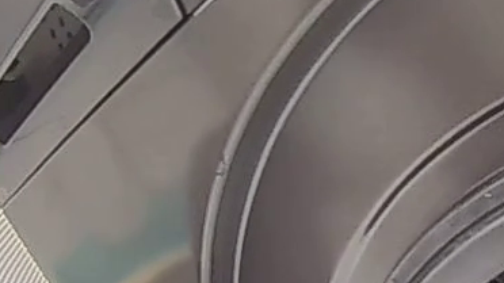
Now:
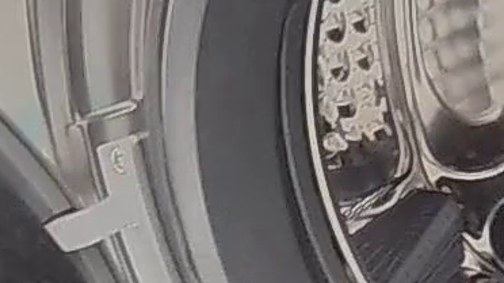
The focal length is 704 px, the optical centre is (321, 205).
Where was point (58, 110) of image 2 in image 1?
out of view
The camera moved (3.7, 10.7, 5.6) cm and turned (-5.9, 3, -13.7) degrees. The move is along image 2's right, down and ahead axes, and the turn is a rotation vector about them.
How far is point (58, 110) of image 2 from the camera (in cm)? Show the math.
Same point in image 1: out of view, so can't triangulate
Depth by eye ≈ 28.4 cm
